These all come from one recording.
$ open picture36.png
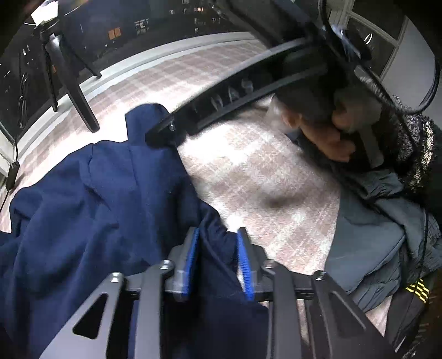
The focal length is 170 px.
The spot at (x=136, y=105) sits 234 mm from the camera.
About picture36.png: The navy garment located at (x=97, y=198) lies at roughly 123 mm from the camera.
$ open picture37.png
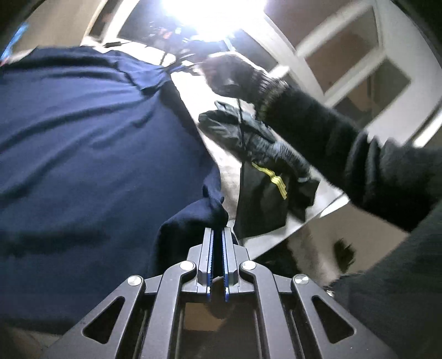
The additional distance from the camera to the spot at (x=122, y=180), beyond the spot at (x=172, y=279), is 92 mm.
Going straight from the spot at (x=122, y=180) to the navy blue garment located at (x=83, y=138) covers 84 mm.
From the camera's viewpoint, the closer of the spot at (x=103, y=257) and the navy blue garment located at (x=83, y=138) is the spot at (x=103, y=257).
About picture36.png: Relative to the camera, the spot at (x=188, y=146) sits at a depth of 198 mm.
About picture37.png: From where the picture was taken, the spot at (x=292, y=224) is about 370 mm away.
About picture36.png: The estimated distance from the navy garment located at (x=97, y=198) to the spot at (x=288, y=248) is 176 mm.
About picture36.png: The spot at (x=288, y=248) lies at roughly 133 mm from the camera.
